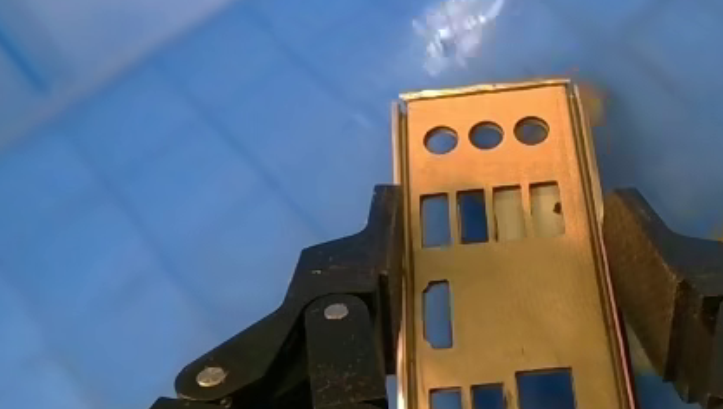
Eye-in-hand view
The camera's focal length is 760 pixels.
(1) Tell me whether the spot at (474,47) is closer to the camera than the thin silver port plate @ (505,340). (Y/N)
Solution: N
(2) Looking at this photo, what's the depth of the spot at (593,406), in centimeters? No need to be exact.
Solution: Around 14 cm.
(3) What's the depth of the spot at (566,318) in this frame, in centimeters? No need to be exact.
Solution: I'd say 15 cm.
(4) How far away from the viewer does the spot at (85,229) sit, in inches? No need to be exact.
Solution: Roughly 8 in.
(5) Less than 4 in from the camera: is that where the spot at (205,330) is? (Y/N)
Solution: N
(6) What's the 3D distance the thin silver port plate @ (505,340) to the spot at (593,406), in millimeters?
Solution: Around 22 mm.
